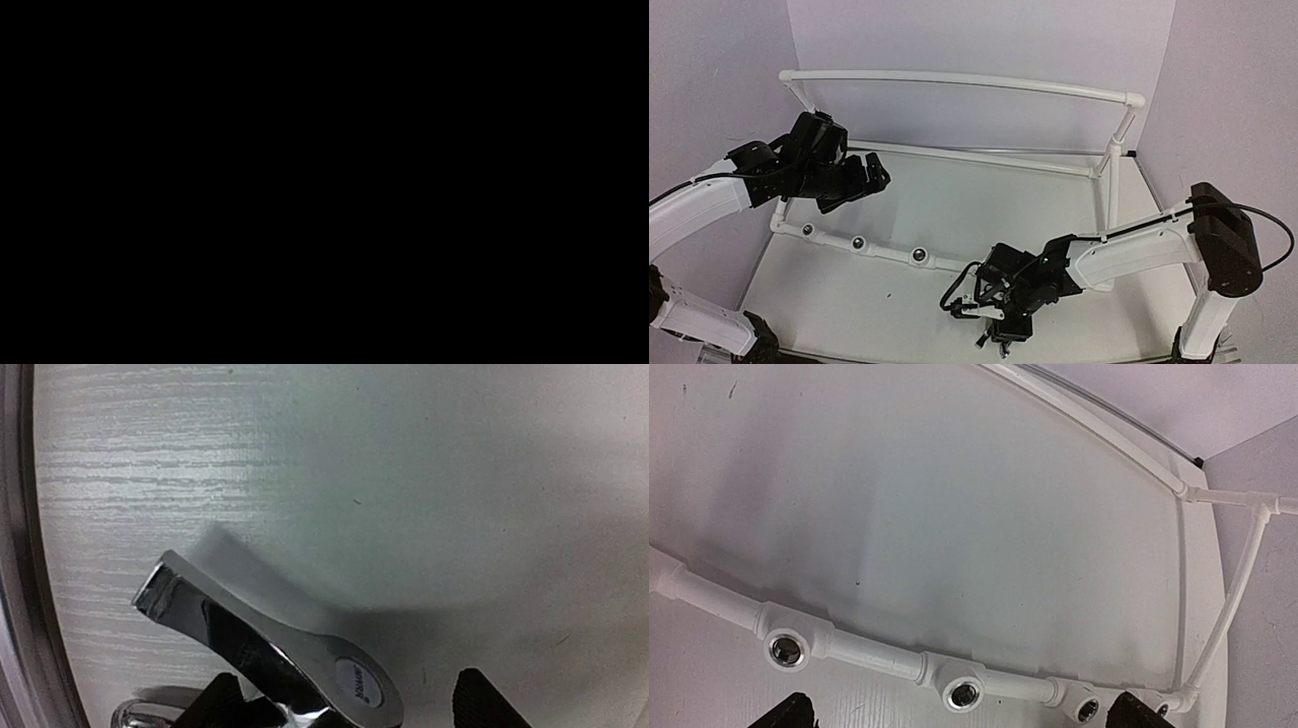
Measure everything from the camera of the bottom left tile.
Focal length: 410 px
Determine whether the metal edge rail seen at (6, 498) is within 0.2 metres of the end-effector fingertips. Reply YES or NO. YES
